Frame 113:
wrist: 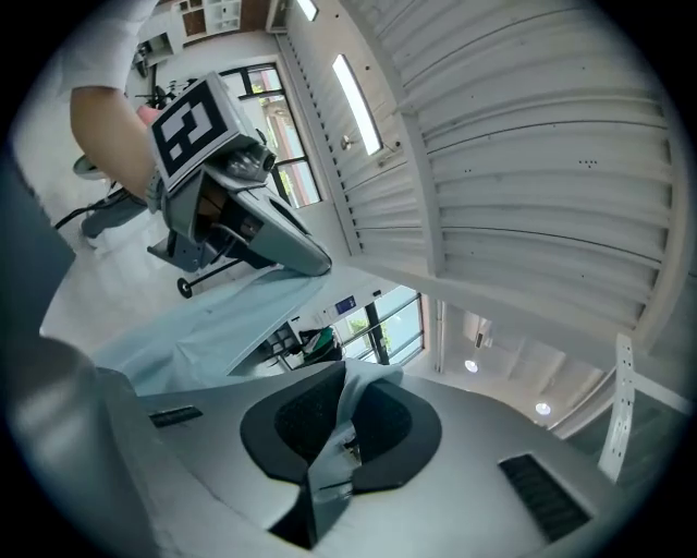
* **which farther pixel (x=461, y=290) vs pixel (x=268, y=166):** Pixel (x=461, y=290)
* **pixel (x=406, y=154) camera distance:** 1.2m
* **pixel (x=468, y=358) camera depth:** 4.9m
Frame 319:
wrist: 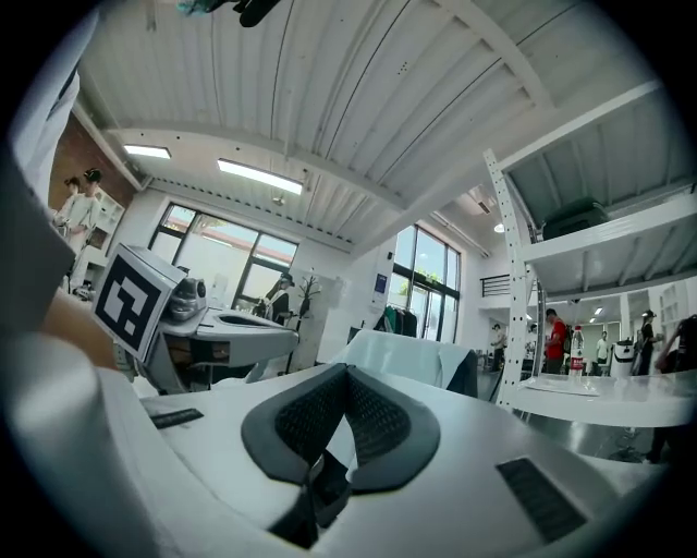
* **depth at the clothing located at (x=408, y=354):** 0.3m
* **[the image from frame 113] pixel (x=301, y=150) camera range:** 2.7m
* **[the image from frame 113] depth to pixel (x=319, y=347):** 3.2m
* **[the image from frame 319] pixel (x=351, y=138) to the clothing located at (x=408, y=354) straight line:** 2.0m
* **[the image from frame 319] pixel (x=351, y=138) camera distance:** 1.4m
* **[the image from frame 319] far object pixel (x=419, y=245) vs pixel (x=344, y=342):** Pixel (x=419, y=245)
